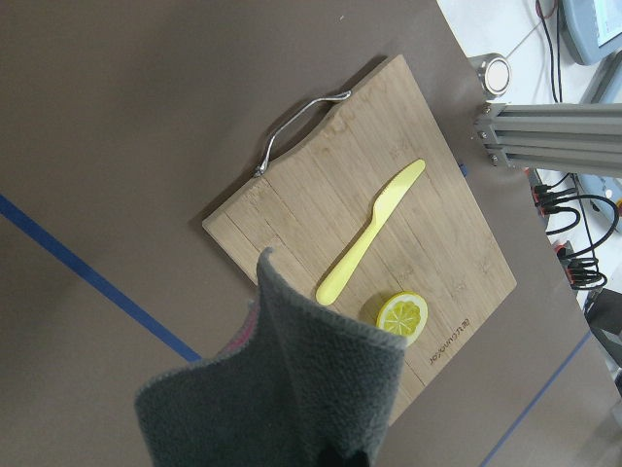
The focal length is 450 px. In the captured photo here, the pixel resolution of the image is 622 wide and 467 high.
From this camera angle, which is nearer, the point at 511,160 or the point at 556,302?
the point at 511,160

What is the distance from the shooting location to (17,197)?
315 mm

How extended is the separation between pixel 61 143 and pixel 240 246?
153mm

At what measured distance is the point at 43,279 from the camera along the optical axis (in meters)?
0.33

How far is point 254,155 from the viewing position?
0.39 metres

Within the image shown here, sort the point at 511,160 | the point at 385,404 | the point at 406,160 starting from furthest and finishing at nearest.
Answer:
1. the point at 511,160
2. the point at 406,160
3. the point at 385,404

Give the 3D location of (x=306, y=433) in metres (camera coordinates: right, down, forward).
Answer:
(-0.001, 0.054, 0.125)

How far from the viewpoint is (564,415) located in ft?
2.37

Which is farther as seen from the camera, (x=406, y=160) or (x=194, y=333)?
(x=406, y=160)

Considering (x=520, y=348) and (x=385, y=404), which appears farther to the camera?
(x=520, y=348)

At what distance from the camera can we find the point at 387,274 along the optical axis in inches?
18.29

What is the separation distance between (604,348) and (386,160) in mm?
722

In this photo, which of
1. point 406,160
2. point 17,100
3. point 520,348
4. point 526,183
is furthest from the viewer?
point 520,348

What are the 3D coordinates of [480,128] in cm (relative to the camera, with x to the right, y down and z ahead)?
(18.2, -11.5, 48.6)

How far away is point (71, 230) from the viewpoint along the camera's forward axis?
336mm

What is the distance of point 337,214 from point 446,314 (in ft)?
0.65

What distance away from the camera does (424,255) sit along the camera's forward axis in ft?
1.59

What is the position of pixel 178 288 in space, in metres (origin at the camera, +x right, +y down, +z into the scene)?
(-0.113, 0.044, 0.383)

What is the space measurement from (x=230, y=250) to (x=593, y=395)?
70.1 cm

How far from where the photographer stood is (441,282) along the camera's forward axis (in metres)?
0.51

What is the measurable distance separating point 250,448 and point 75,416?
290 mm

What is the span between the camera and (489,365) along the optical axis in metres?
0.60

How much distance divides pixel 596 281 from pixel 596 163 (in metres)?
0.39
